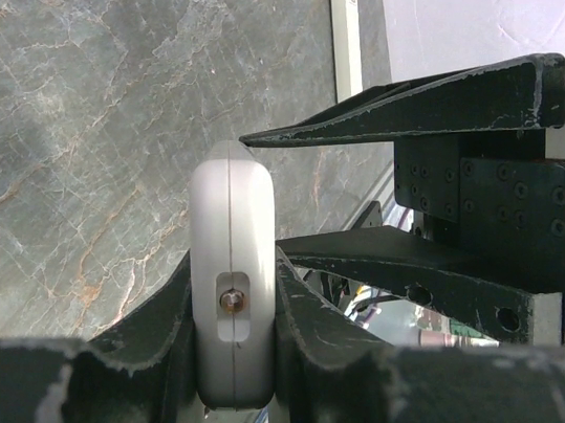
Which is the closer of the two, the thin white strip seen at (344, 35) or the spot at (354, 140)? Answer in a sentence. -> The nearer one is the spot at (354, 140).
Which is the closer of the two, the spot at (438, 310) or the white remote control seen at (231, 260)? Answer in a sentence. -> The nearer one is the white remote control seen at (231, 260).
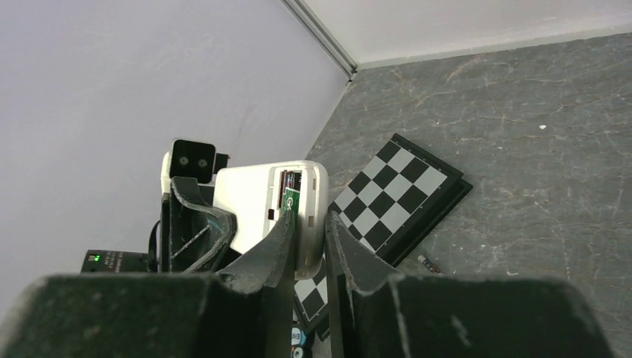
Which is the closer of the two, the green board shows seen at (290, 197) or the spot at (195, 211)? Answer in a sentence. -> The nearer one is the green board shows seen at (290, 197).
Which is the closer of the two, the spot at (487, 110) or the spot at (517, 219)? Answer in a sentence. -> The nearer one is the spot at (517, 219).
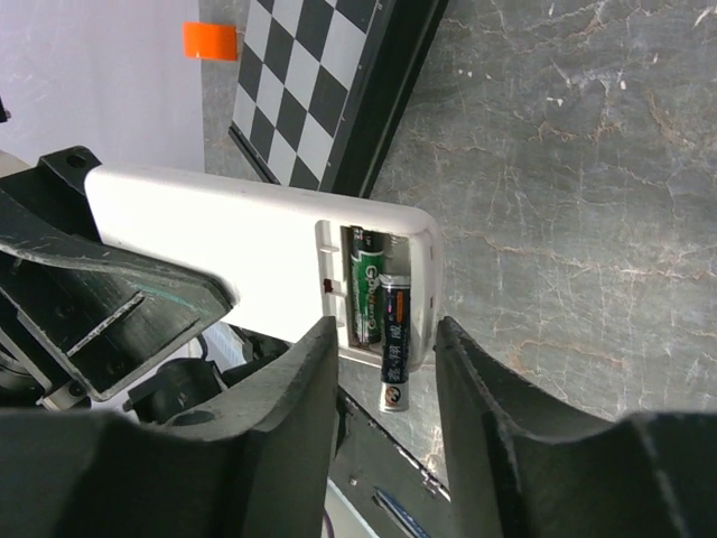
Which is the closer of the two, the dark battery seen at (397, 342) or the table seen at (648, 224)? Answer in a sentence. -> The nearer one is the dark battery.
Which is the closer of the two, the checkered board seen at (312, 67) or the green battery seen at (368, 289)? Answer in a sentence. -> The nearer one is the green battery.
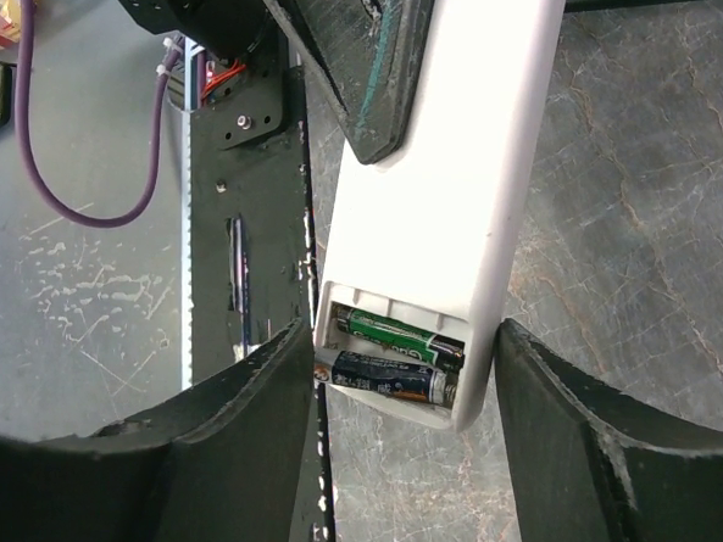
Which is the closer of the two, the remote control seen at (468, 133) or the spot at (626, 253)? Answer in a sentence. -> The nearer one is the remote control seen at (468, 133).
Which is the closer of the two, the spot at (587, 491) or the spot at (170, 244)? Answer in a sentence. -> The nearer one is the spot at (587, 491).
